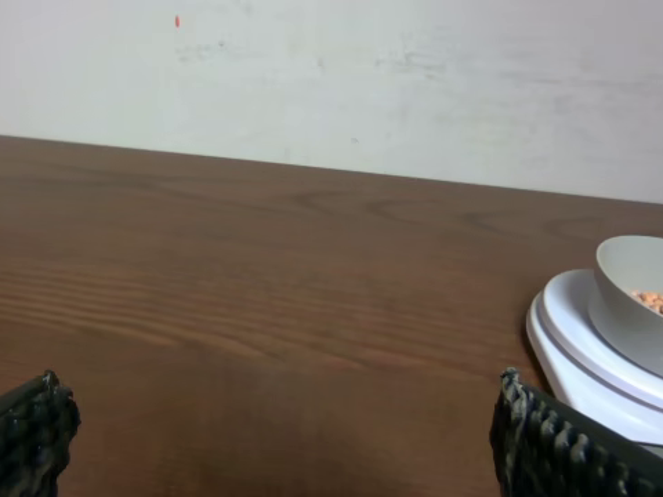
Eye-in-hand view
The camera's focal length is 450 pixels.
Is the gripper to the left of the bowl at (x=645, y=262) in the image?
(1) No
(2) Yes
(2) Yes

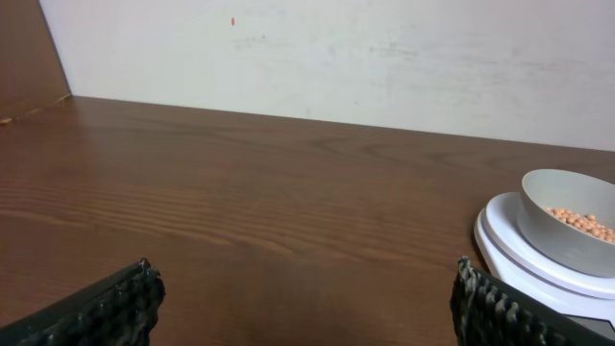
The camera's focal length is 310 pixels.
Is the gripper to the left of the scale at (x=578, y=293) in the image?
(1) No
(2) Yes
(2) Yes

